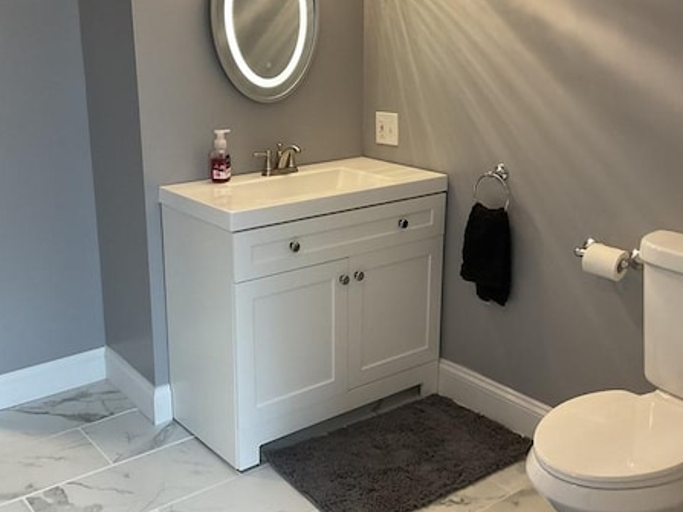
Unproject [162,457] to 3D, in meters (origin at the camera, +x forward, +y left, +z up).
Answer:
(2.61, 0.58, -0.65)

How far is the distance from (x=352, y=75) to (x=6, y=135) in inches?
49.8

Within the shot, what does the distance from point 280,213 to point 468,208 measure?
28.3 inches

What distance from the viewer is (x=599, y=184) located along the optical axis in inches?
91.5

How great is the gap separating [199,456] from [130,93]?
1195 millimetres

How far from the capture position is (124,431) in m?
2.77

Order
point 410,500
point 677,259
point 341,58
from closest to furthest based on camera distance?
point 677,259 → point 410,500 → point 341,58

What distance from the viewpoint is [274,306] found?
245 centimetres

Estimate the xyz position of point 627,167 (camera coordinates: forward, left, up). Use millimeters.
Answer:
(2247, -793, 247)

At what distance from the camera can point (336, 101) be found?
3003 mm

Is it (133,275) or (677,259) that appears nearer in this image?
(677,259)

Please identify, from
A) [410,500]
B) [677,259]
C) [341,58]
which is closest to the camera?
[677,259]

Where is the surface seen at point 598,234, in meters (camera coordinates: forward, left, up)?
(2.36, -0.75, 0.06)

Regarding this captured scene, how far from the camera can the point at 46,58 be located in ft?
8.95

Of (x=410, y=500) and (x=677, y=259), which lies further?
(x=410, y=500)

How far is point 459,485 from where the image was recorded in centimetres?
246

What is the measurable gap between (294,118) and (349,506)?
1.36 meters

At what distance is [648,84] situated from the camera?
84.5 inches

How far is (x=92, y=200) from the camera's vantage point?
9.65 ft

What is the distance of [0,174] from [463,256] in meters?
1.61

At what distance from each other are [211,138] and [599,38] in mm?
1264

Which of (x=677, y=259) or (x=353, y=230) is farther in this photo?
(x=353, y=230)

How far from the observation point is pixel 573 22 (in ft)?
7.46
